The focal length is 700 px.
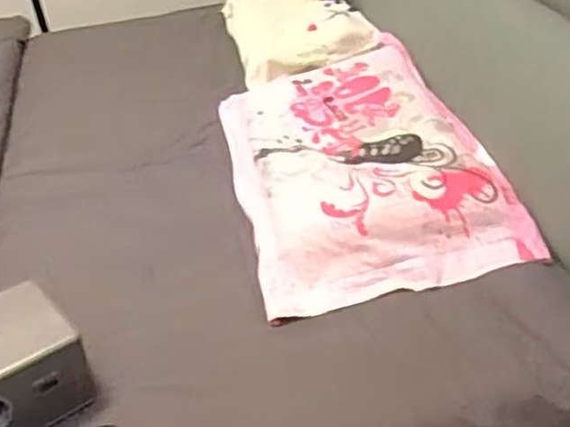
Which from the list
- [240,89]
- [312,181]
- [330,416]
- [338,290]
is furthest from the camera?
[240,89]

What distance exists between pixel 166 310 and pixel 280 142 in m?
0.468

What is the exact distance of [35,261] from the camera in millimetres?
1400

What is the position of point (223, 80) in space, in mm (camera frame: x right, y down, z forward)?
(-163, -351, 1849)

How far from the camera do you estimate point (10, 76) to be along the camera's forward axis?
191.5 centimetres

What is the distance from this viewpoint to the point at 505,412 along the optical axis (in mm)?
944

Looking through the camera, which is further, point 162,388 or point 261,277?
point 261,277

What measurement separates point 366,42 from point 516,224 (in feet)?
2.593

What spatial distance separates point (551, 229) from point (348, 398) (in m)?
1.227

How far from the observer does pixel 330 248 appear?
118.8cm

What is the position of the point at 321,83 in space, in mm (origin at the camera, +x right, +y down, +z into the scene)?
(84, -303, 1617)

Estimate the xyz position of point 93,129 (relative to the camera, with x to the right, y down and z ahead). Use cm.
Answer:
(-46.7, -20.5, 172.8)

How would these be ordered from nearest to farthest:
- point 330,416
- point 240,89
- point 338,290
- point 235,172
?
point 330,416 → point 338,290 → point 235,172 → point 240,89

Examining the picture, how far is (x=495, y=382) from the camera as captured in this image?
972 millimetres

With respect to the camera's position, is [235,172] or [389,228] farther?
[235,172]

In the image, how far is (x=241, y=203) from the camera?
142.0cm

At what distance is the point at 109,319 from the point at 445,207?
58.6 cm

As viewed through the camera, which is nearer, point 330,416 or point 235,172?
point 330,416

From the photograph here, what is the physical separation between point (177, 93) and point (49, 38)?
0.473 metres

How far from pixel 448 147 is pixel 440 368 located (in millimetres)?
472

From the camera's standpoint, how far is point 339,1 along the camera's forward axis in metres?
1.988

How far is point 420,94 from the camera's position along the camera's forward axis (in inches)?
58.82

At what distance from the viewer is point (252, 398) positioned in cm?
102.1
